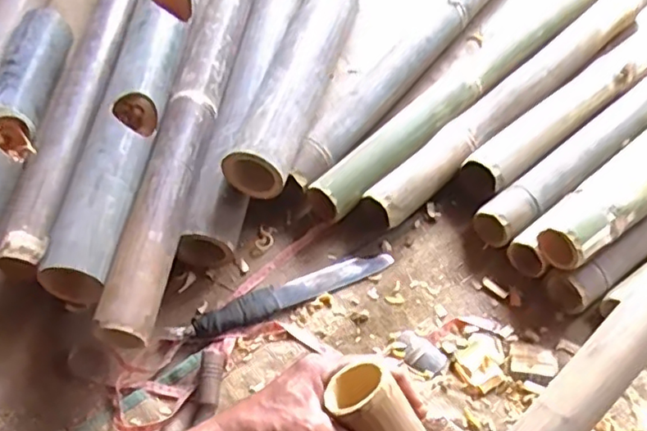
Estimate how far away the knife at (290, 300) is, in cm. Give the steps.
Edges: (190, 329), (394, 261)
True span across the view ~ 26.2 cm
Span in pixels = sqrt((394 - 190)**2 + (329 - 261)**2) = 215 px
Focal length ~ 590 px
Distance from the camera = focal length * true span / span in pixels = 590 * 26.2 / 215 = 71.9 cm
